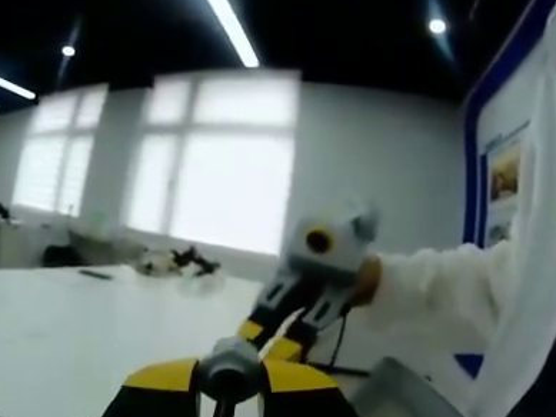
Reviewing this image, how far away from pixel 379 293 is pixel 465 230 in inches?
100.00

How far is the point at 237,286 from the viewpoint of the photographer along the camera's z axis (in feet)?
6.063

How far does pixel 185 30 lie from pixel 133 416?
3276mm

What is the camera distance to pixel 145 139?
2888mm

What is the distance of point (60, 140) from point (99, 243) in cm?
178.9

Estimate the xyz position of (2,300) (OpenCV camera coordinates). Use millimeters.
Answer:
(-803, 270, 584)

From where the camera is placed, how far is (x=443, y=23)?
65.51 inches

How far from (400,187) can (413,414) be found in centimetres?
257.8

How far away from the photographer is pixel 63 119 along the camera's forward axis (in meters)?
3.087

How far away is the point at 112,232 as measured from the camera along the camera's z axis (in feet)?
9.036

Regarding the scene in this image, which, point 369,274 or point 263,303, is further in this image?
point 369,274

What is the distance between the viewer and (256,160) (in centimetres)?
273.1

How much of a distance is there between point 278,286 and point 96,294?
3.270ft

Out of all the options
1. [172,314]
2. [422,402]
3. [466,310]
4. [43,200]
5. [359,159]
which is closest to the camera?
[422,402]

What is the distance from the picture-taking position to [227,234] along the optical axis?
2.673 meters

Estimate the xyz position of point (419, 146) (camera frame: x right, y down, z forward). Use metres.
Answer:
(1.338, -0.581, 2.580)

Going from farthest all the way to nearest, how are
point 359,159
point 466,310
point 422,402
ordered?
point 359,159 > point 466,310 > point 422,402

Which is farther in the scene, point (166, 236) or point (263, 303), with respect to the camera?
point (166, 236)

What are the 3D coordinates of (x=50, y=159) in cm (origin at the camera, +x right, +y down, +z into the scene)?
(-285.2, -68.3, 303.2)

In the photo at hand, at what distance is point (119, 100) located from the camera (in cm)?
300.0

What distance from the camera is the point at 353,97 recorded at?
2.707 metres

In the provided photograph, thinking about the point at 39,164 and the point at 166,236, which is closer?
the point at 166,236

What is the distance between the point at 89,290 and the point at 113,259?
4.941 ft
